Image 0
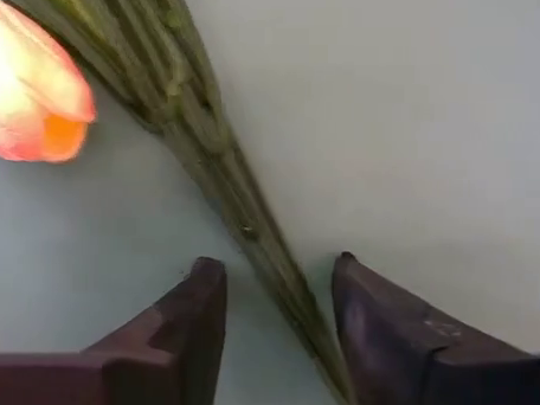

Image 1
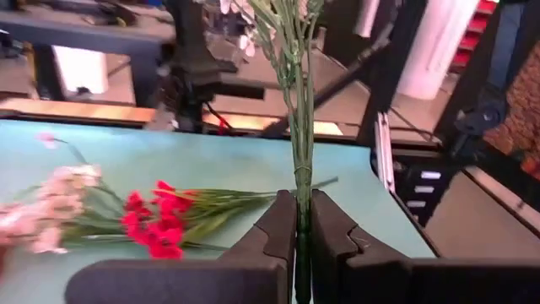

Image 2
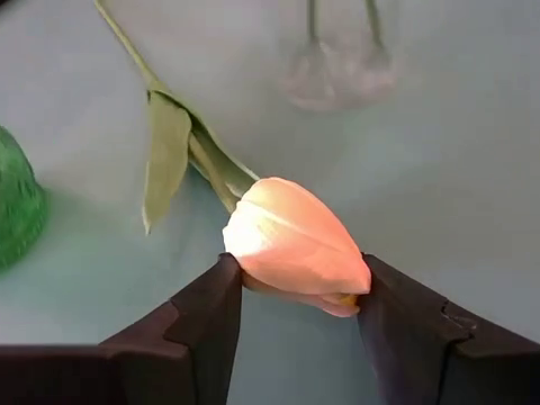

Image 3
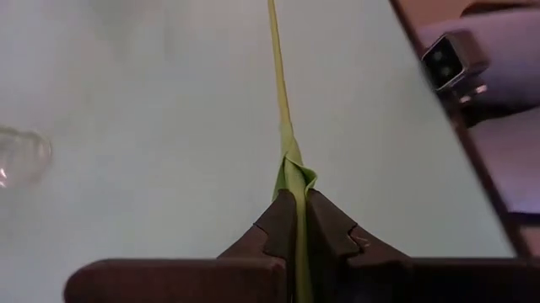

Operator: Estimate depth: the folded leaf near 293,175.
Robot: Approximately 11.2 centimetres.
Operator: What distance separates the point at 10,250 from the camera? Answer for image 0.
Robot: Approximately 10.1 centimetres.
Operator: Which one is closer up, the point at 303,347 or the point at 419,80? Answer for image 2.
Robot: The point at 303,347.
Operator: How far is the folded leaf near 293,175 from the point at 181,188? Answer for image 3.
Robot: Approximately 16.9 centimetres.
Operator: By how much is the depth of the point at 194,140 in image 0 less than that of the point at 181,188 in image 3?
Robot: 15.0 centimetres.
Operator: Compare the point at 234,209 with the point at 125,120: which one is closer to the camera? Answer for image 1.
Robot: The point at 234,209.
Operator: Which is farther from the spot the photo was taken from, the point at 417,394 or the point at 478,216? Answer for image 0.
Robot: The point at 478,216.
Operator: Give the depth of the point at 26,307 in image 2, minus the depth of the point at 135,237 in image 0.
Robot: 3.6 centimetres.
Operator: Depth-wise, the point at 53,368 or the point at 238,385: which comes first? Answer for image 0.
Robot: The point at 53,368.
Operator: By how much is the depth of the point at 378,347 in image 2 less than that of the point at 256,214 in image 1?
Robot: 30.8 centimetres.
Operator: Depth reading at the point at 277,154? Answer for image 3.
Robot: Approximately 26.9 centimetres.
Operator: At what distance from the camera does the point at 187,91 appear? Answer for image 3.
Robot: Approximately 28.2 centimetres.
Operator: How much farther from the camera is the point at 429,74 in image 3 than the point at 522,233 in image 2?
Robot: 17.6 centimetres.
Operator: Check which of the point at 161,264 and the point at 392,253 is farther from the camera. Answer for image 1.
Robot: The point at 392,253.
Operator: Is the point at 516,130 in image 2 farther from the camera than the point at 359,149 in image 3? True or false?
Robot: False.
